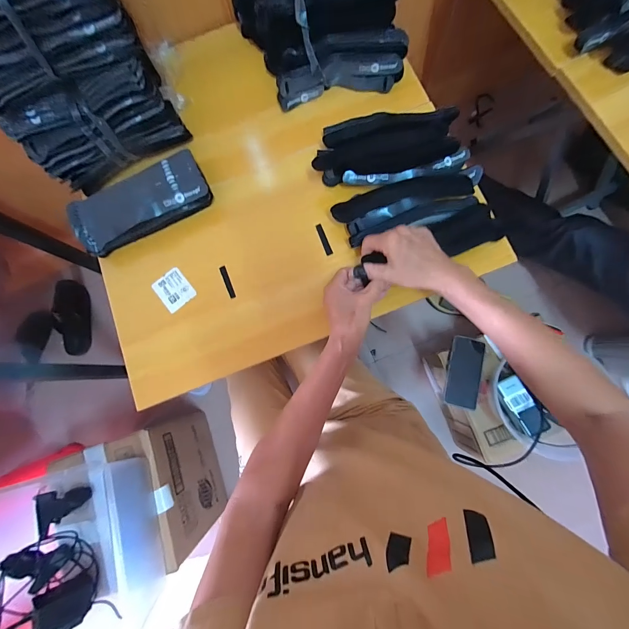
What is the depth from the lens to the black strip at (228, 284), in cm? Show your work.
Edges: (221, 266), (234, 298)
Real size parallel to the image plane ≈ 5.3 cm
Size in pixels = √((234 - 221)² + (298 - 266)²) = 35 px
Focal length ≈ 300 px
Distance from the camera = focal length · real size / size in pixels = 300 · 5.3 / 35 = 45.4 cm
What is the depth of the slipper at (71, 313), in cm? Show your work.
Edges: (71, 279), (70, 355)
Real size parallel to the image plane ≈ 25.5 cm
Size in pixels = √((71 - 70)² + (355 - 279)²) = 76 px
Distance from the camera = focal length · real size / size in pixels = 300 · 25.5 / 76 = 100.7 cm
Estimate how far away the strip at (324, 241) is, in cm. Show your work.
Edges: (317, 224), (330, 255)
Real size parallel to the image plane ≈ 5.2 cm
Size in pixels = √((330 - 317)² + (255 - 224)²) = 34 px
Distance from the camera = focal length · real size / size in pixels = 300 · 5.2 / 34 = 45.9 cm
